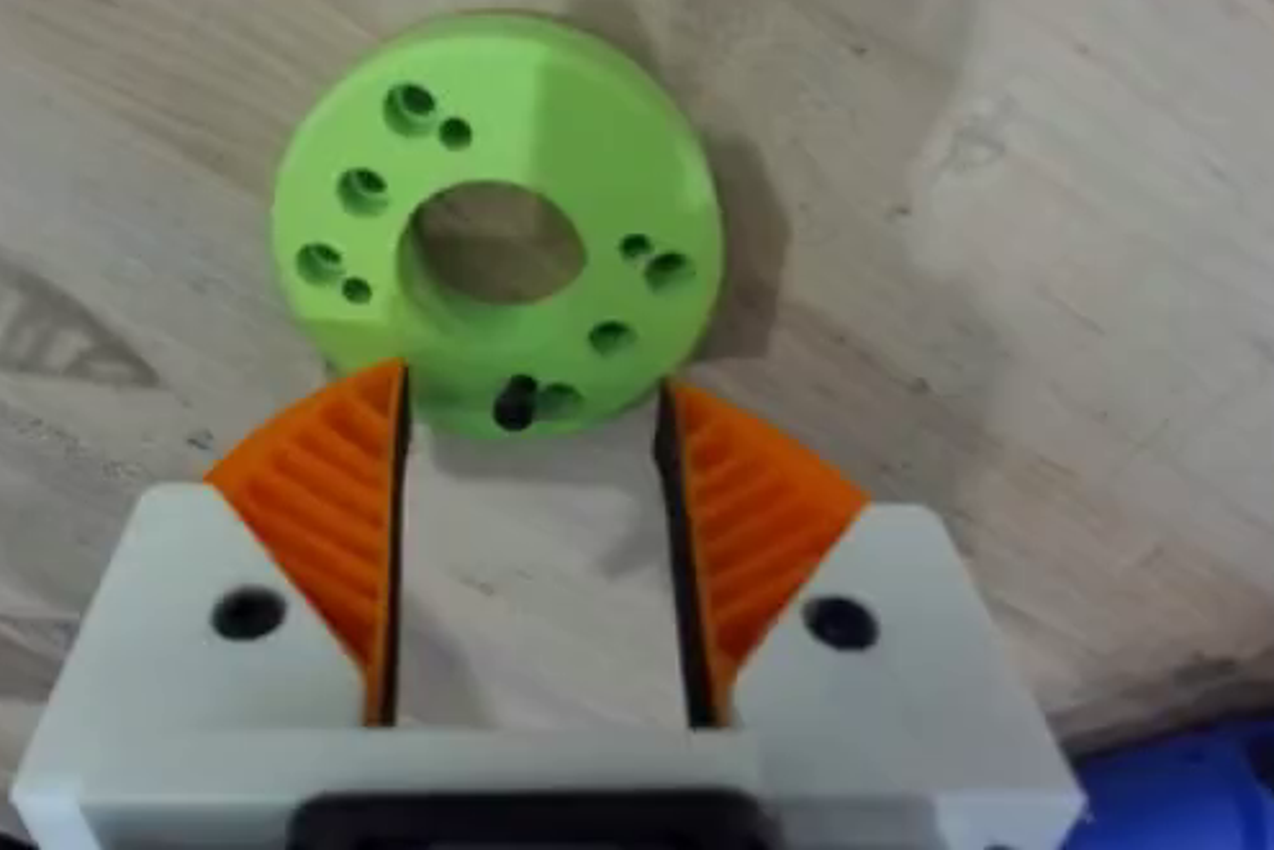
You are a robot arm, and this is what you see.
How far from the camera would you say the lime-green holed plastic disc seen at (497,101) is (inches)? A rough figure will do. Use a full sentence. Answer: Looking through the camera, the lime-green holed plastic disc seen at (497,101) is about 7 inches away.
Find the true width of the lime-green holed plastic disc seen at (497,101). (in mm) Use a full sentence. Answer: A gripper closing on the lime-green holed plastic disc seen at (497,101) needs an opening of about 90 millimeters.
